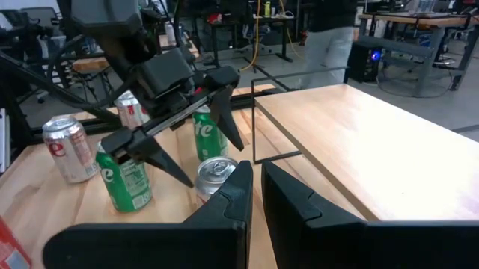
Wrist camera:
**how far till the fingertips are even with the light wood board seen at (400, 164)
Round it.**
The light wood board seen at (400, 164): 14 centimetres.

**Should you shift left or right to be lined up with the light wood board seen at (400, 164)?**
Looks like right.

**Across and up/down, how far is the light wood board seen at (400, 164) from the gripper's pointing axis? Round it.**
Move the gripper 16 centimetres right and 7 centimetres down.

